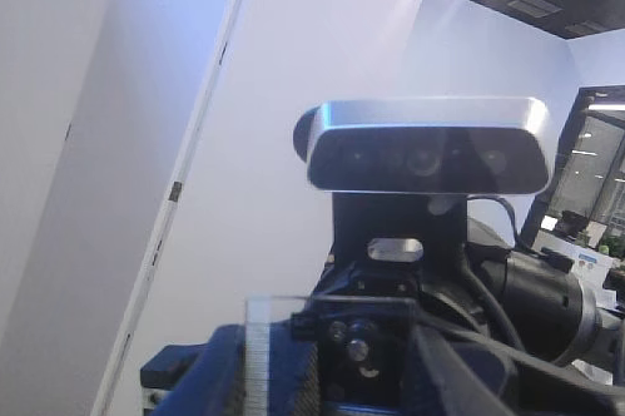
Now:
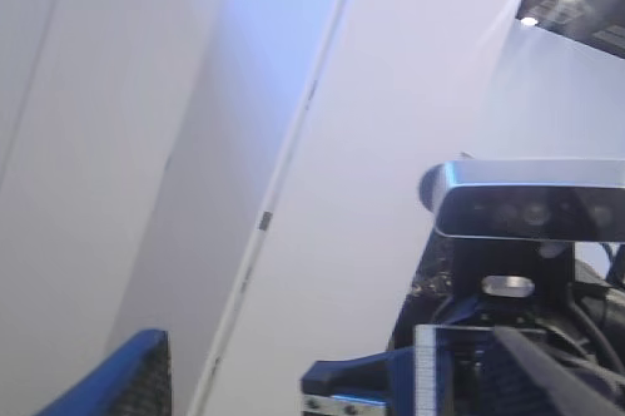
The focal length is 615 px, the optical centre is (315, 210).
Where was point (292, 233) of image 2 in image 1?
[205, 204]
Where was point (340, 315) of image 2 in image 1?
[257, 286]
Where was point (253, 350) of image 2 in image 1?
[167, 326]
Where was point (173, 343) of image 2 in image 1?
[78, 327]
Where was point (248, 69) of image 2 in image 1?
[153, 28]
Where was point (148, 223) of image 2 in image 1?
[49, 196]
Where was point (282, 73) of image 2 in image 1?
[190, 33]
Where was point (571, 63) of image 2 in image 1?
[487, 31]
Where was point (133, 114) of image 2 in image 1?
[26, 77]
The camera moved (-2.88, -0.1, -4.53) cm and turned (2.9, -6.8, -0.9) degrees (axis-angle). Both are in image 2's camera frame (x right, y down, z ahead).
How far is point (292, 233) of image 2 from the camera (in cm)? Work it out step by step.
Match in image 1: (205, 204)
Lens distortion: small
With the camera's turn undone = (205, 204) rotated by (-2.9, 6.8, 0.9) degrees = (279, 234)
Disparity in x = 279 - 292 = -13 px
Pixels from centre = 279 - 315 = -36 px
Depth = (focal length * move right - pixels from centre * move ahead) / disparity = (615 * (-2.88) - (-36) * (-4.53)) / (-13) = (-1771.2 - 163.08) / (-13) = -1934.28 / (-13) = 148.8 cm
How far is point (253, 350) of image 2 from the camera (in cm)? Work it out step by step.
Match in image 1: (167, 326)
Lens distortion: small
With the camera's turn undone = (167, 326) rotated by (-2.9, 6.8, 0.9) degrees = (239, 354)
Disparity in x = 239 - 253 = -14 px
Pixels from centre = 239 - 315 = -76 px
Depth = (focal length * move right - pixels from centre * move ahead) / disparity = (615 * (-2.88) - (-76) * (-4.53)) / (-14) = (-1771.2 - 344.28) / (-14) = -2115.48 / (-14) = 151.1 cm
